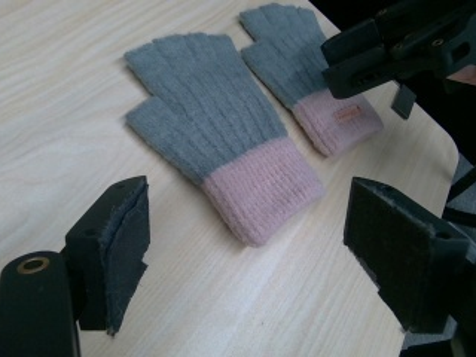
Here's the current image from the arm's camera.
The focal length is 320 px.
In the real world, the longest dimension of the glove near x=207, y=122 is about 15.4 cm.
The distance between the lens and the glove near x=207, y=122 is 21.6 cm.
